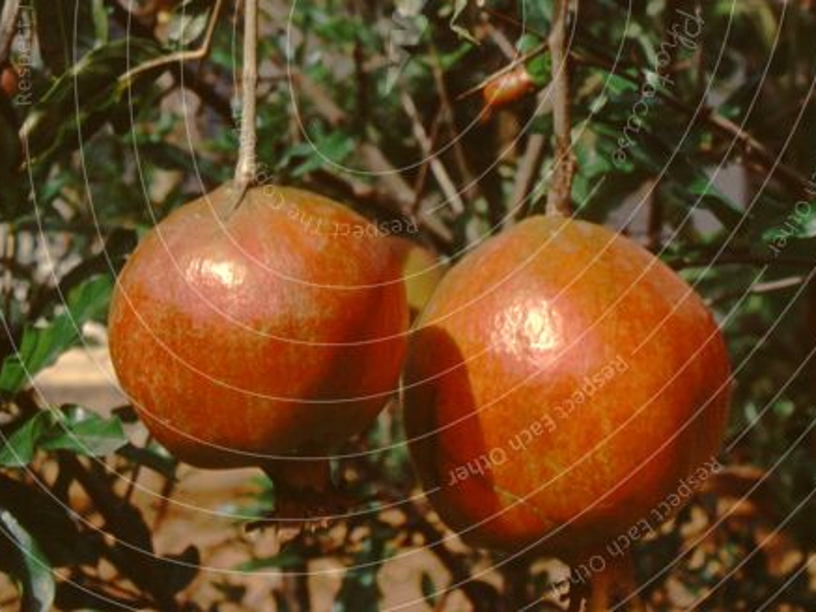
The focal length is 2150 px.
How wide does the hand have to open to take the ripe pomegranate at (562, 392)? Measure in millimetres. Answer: about 86 mm
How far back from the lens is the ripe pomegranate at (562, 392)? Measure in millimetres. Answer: about 550 mm
